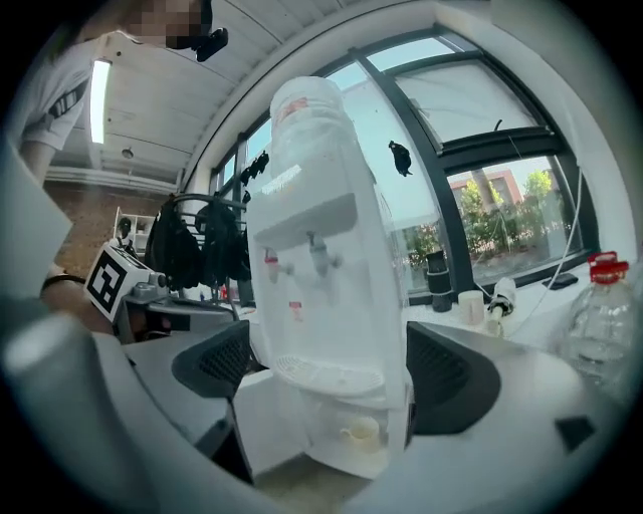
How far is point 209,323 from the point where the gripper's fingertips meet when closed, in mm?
136

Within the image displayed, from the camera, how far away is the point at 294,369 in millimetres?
254

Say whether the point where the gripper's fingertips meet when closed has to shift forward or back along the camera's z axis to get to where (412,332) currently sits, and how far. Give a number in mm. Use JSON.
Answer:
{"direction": "back", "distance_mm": 36}

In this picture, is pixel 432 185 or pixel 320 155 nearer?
pixel 320 155

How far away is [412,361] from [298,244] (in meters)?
0.257

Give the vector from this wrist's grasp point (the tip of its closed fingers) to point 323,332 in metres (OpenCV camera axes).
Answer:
(0.006, 0.097, 0.155)

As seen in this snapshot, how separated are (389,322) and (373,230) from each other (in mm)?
124

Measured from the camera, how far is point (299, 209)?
0.250 m

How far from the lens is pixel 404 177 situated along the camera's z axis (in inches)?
27.09

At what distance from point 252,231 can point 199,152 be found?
292.0 cm

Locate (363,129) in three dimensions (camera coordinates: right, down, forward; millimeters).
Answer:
(262, -817, 820)

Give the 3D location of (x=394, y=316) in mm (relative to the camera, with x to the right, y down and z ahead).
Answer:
(91, 83, 176)

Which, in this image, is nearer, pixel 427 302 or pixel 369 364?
pixel 369 364

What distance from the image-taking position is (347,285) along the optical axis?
24.2cm

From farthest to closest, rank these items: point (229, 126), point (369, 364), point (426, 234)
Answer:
point (229, 126) > point (426, 234) > point (369, 364)

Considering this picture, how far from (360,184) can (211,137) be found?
9.032 feet

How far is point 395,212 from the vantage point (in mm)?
725

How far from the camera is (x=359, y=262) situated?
9.07 inches

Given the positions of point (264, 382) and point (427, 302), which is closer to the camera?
point (264, 382)

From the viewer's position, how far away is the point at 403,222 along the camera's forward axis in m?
0.706

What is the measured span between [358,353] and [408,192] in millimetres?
766

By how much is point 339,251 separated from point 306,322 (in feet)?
0.512

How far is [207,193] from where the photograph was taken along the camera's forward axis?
6.856ft

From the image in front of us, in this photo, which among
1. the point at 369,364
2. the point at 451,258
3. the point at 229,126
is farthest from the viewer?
the point at 229,126

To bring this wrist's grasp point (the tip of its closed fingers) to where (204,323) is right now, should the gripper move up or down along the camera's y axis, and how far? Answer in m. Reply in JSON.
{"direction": "down", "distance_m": 0.030}

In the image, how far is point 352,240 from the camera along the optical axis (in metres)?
0.236

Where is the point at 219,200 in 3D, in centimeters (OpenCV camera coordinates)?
(-34.6, -17.3, 43.1)
